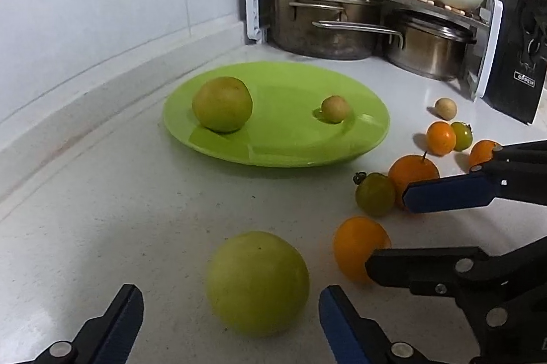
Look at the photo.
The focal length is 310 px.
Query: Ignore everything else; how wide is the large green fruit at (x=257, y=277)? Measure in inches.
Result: Maybe 1.8 inches.
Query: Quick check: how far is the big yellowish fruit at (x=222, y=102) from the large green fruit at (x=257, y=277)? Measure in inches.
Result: Estimated: 6.5 inches.
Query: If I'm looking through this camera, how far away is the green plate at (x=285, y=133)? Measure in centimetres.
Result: Around 26.5 centimetres.
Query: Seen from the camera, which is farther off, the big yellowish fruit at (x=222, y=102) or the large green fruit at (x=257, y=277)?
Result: Farther: the big yellowish fruit
